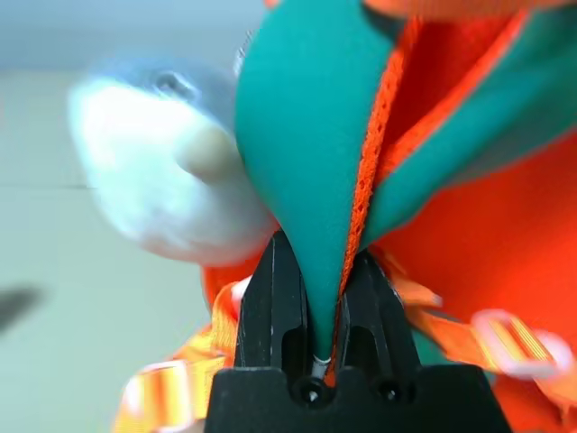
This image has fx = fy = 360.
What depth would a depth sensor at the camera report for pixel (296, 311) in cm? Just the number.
8.2
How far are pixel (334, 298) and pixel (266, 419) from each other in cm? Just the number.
4.2
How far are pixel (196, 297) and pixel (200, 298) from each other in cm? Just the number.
0.3
